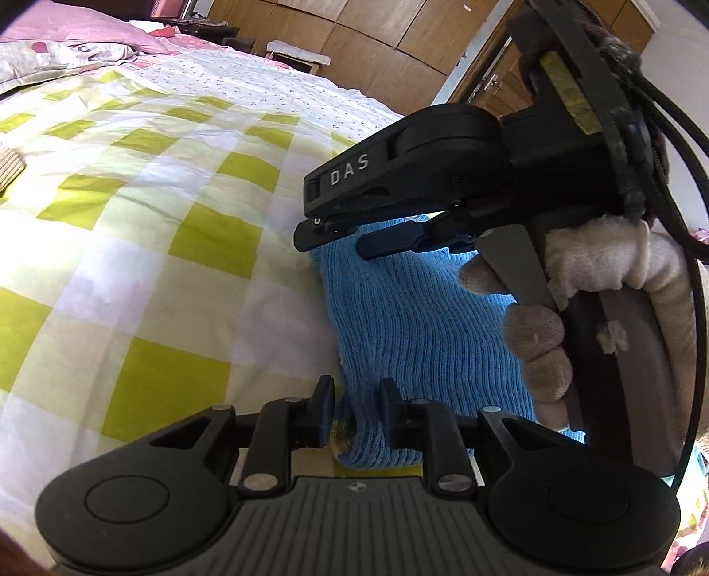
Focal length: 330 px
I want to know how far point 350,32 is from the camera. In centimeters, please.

156.9 centimeters

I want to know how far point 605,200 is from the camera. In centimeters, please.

8.7 centimeters

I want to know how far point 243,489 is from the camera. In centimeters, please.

5.6 centimeters

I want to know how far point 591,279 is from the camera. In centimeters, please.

8.8 centimeters

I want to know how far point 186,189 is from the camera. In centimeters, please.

21.4 centimeters

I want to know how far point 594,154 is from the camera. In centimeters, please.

7.4 centimeters

